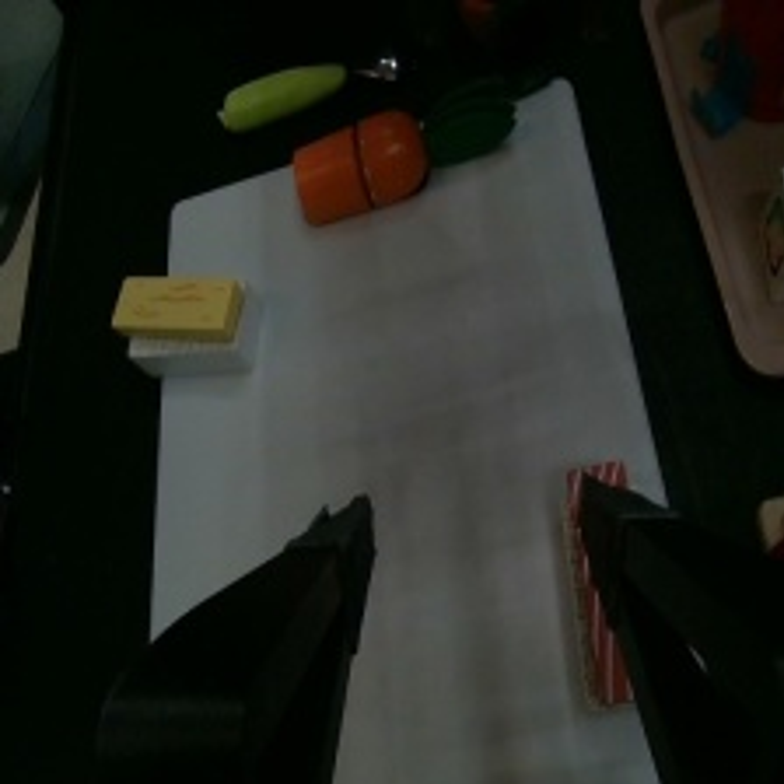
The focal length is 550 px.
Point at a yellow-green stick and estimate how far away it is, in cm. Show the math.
Position in the image: (281, 92)
Edges: (222, 117), (346, 68)
Size in pixels = sqrt((346 - 222)^2 + (117 - 68)^2) = 133 px
True size: about 8.6 cm
Depth = focal length * true size / size in pixels = 550 * 8.6 / 133 = 35.6 cm
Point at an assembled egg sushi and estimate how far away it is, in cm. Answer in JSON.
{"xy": [180, 316], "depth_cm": 29.3}
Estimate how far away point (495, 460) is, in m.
0.283
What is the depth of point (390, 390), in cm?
30.5
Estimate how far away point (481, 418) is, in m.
0.291
